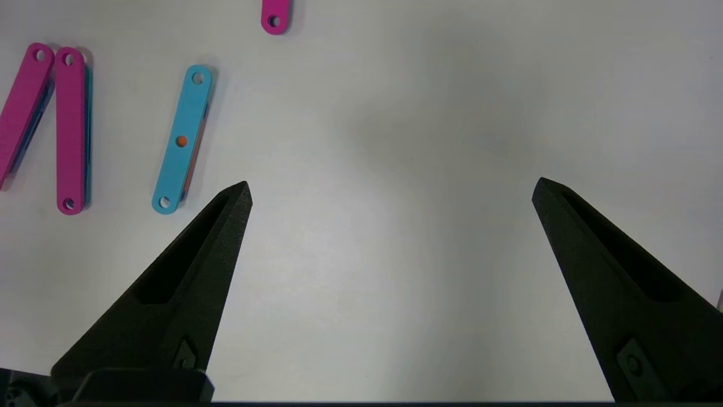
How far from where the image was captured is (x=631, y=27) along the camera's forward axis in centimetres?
28.8

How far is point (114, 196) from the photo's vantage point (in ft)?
0.99

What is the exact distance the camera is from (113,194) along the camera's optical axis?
303mm

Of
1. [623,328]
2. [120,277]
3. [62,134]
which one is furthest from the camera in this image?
[120,277]

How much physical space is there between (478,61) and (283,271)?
23.2 cm

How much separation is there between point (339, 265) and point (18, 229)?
0.27 meters

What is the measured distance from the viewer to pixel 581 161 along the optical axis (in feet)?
0.98

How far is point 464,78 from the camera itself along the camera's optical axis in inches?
11.51

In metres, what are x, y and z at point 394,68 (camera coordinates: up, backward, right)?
(0.111, -0.291, 0.024)

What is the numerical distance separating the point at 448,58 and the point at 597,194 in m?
0.17

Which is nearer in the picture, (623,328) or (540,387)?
(623,328)

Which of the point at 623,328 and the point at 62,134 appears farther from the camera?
the point at 62,134

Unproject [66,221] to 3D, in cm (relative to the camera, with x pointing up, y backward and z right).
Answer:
(-1.1, -30.6, -25.0)

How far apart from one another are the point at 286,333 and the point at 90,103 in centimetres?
24.8

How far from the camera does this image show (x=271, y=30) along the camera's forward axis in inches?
10.88

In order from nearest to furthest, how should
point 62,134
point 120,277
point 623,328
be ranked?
1. point 623,328
2. point 62,134
3. point 120,277

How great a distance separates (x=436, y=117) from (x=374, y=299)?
0.16 metres

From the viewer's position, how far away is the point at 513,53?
0.29 meters

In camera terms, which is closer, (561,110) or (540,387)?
(561,110)

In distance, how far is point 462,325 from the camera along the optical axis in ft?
1.03

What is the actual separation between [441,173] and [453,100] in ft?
0.19

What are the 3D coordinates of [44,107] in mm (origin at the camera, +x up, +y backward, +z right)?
(82, -294, -257)

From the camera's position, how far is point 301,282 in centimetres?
31.0
